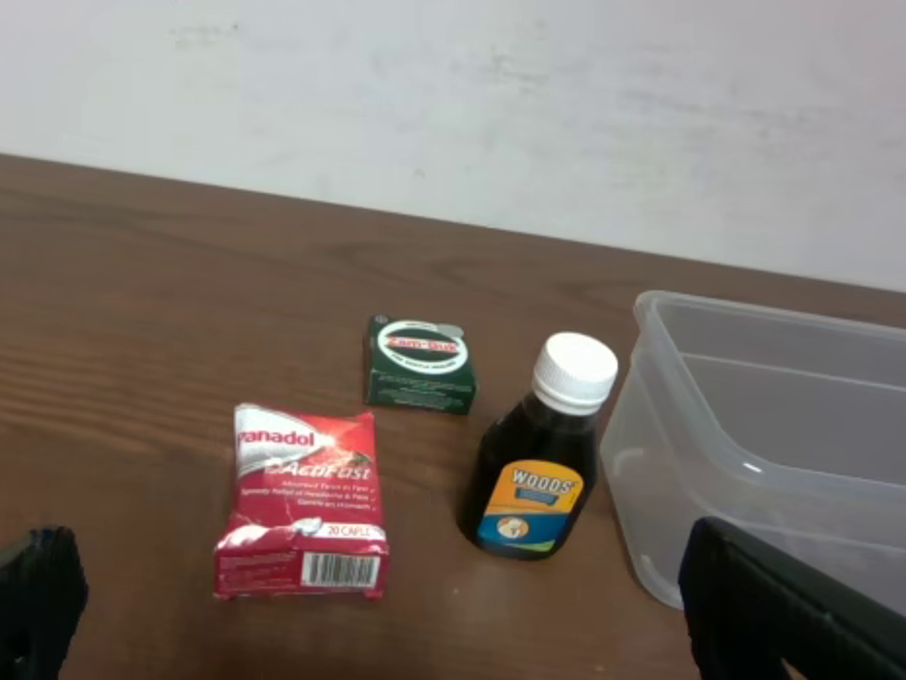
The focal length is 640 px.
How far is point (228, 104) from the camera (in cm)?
56.4
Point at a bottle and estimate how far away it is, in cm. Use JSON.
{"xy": [532, 478], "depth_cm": 26.6}
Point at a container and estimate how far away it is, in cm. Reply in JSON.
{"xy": [797, 425], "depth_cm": 36.2}
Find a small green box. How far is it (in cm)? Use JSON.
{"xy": [421, 375], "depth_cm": 36.8}
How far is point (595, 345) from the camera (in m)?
0.252
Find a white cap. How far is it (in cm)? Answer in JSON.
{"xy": [577, 367], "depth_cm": 23.9}
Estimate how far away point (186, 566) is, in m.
0.272
